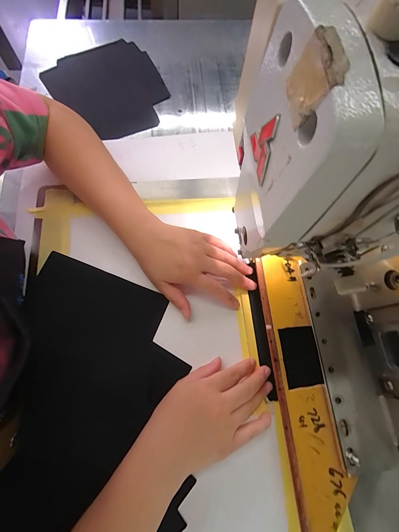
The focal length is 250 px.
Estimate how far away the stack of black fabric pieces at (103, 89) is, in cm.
43.1
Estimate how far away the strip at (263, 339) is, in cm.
31.5
